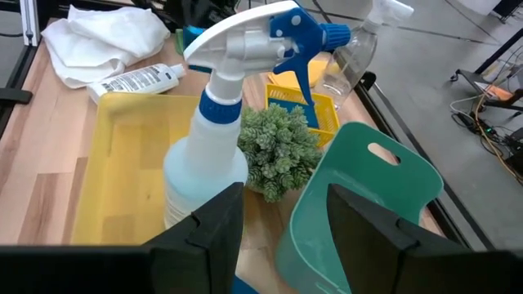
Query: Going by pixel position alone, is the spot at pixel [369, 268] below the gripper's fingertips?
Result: yes
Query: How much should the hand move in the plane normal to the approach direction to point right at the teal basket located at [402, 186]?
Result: right: 0.235 metres, down: 0.171 metres
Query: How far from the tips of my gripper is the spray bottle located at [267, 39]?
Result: 0.105 metres
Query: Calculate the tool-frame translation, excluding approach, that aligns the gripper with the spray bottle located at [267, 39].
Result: left: 0.008 metres, up: 0.061 metres
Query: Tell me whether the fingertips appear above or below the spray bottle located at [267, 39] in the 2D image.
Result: below
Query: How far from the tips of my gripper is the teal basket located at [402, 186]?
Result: 0.432 metres
